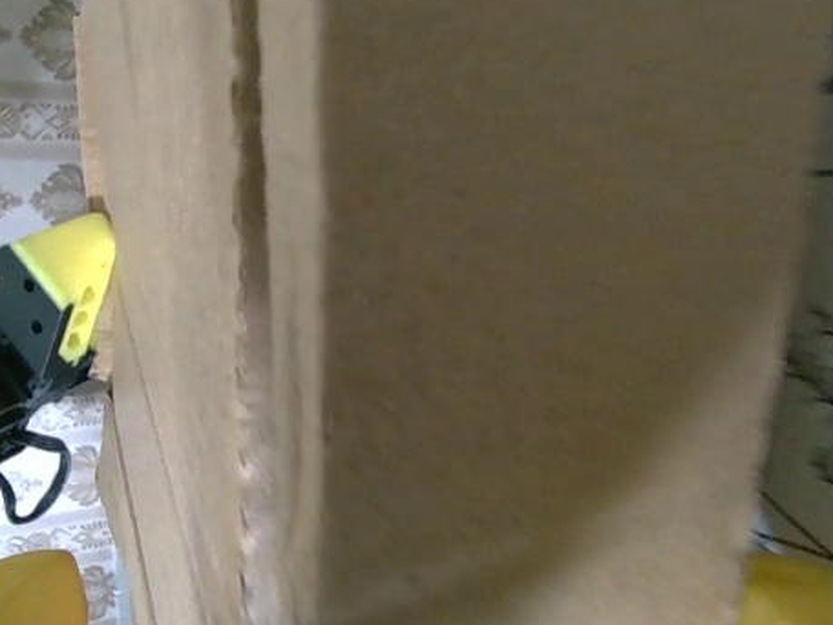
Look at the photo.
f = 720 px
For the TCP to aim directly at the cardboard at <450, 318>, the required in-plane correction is 0.5cm to the right and 4.6cm up.
